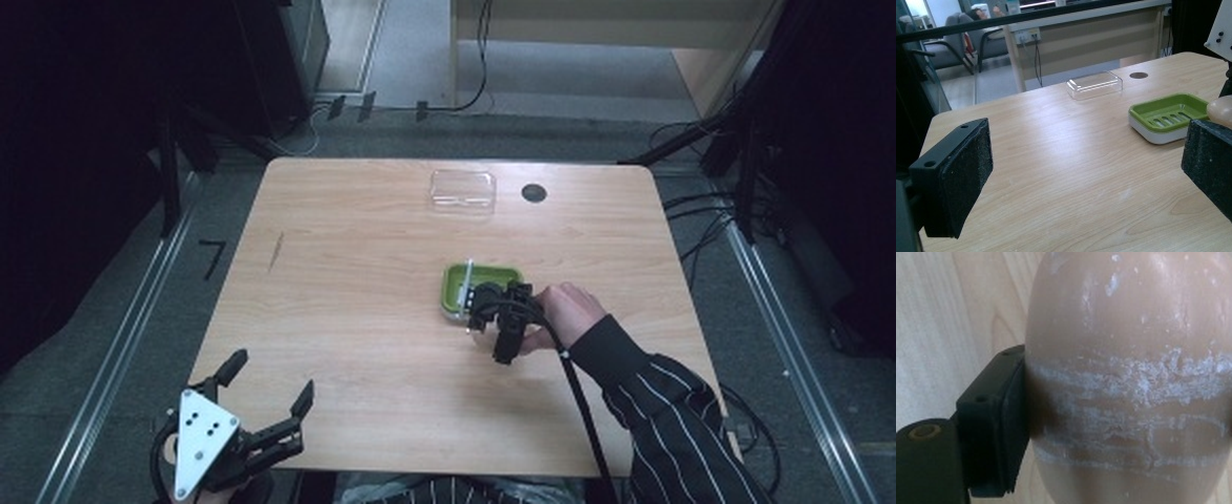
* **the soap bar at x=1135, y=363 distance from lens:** 6.1cm
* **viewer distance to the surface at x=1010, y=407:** 7.0cm
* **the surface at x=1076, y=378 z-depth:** 6.5cm
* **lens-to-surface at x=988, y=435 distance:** 6.6cm
